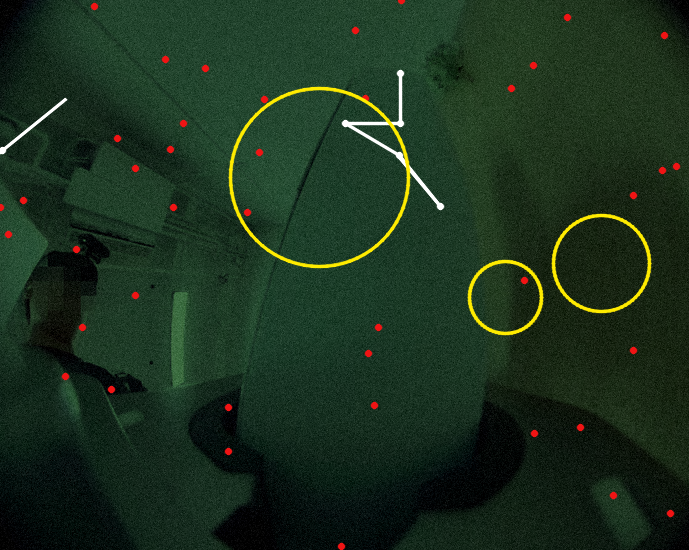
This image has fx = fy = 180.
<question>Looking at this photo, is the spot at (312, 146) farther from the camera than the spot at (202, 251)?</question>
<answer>no</answer>
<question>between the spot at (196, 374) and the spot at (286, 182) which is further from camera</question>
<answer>In this photo, of the spot at (196, 374) and the spot at (286, 182), the more distant one is the spot at (196, 374).</answer>
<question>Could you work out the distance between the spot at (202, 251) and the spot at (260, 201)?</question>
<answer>The real-world distance between the spot at (202, 251) and the spot at (260, 201) is approximately 1.17m.</answer>
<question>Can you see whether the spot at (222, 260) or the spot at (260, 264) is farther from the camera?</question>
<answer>Of the pair the spot at (222, 260) and the spot at (260, 264), the one farther out is the spot at (260, 264).</answer>
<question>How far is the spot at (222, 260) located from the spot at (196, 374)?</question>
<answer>As the crow flies, the spot at (222, 260) to the spot at (196, 374) is 2.00m.</answer>
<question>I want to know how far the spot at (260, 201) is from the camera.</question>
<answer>The scene depth at the spot at (260, 201) is 2.17m.</answer>
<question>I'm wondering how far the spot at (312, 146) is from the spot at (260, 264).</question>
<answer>The distance of the spot at (260, 264) from the spot at (312, 146) is about 2.59m.</answer>
